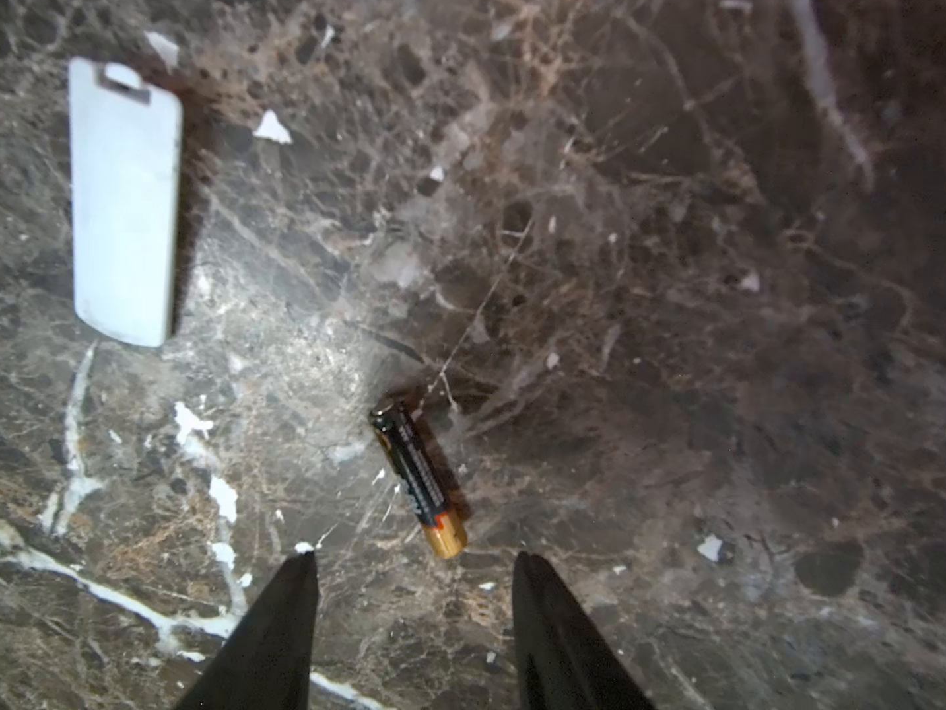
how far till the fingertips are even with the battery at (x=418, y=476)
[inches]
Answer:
Estimated 0.9 in.
